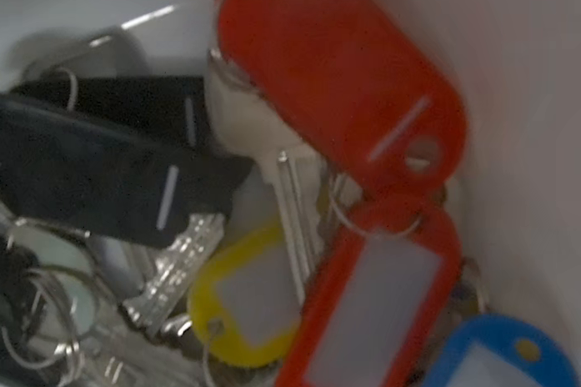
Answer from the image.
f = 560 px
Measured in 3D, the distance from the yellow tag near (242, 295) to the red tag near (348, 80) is 4.0 cm.
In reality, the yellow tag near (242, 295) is 2.0 cm wide.
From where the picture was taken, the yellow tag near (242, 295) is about 10.0 cm away.
